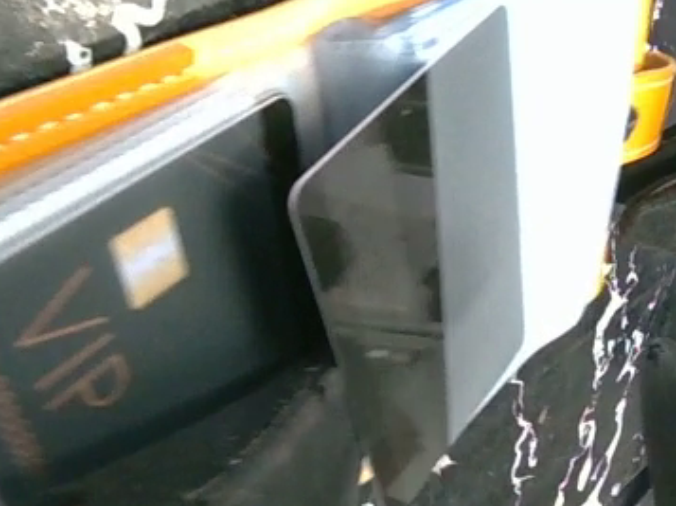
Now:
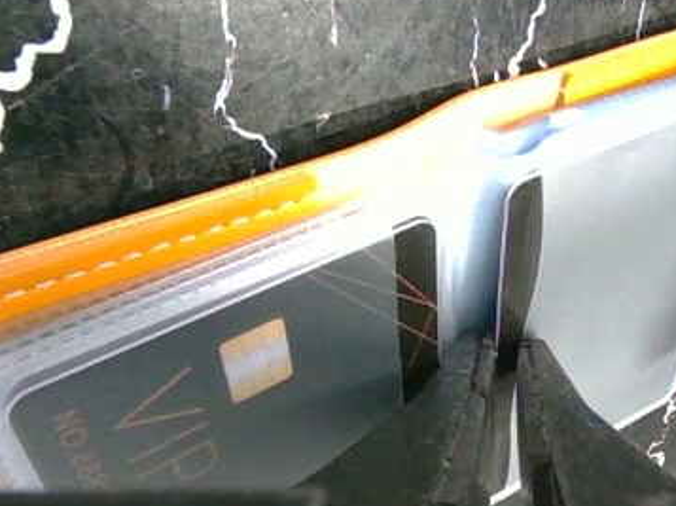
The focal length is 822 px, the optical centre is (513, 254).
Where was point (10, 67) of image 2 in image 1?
[148, 4]
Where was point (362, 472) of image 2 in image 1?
on the gripper
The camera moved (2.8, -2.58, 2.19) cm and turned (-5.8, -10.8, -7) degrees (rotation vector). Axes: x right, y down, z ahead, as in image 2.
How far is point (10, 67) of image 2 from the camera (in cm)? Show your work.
In image 1: (148, 4)
Lens distortion: too large to triangulate
Estimated depth ≈ 7.8 cm
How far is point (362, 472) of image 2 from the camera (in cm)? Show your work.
In image 1: it moves with the camera, so can't triangulate
Estimated depth ≈ 8.4 cm
